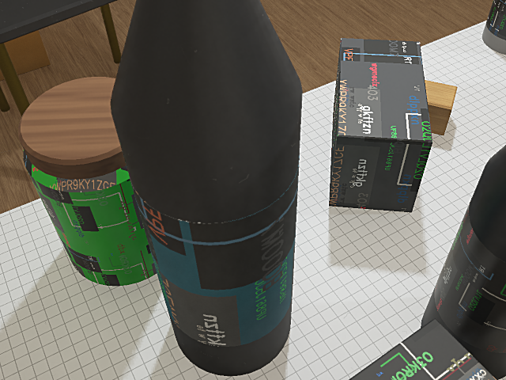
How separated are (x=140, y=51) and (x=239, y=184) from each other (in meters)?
0.059

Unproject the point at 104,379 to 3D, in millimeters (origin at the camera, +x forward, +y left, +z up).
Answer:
(335, 90, -115)

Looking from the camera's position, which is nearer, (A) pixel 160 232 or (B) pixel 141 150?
(B) pixel 141 150

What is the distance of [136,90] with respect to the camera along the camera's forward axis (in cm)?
19.3

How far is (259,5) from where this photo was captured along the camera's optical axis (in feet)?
0.626

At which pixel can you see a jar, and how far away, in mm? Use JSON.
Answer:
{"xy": [86, 181], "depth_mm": 300}

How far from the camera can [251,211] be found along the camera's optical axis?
0.223 m

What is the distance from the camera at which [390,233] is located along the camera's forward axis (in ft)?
1.319

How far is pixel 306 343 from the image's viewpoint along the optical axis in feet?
1.140

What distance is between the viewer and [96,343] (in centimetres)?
35.1

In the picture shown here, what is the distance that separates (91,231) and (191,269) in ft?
0.336

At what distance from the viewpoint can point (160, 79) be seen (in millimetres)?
185

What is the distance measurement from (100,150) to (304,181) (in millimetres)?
190

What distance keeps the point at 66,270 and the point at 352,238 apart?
0.203m

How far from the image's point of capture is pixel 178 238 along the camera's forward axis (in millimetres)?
234

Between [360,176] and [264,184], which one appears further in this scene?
[360,176]

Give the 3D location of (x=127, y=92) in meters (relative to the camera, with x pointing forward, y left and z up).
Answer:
(0.198, 0.045, 0.035)

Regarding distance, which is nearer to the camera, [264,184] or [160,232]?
[264,184]
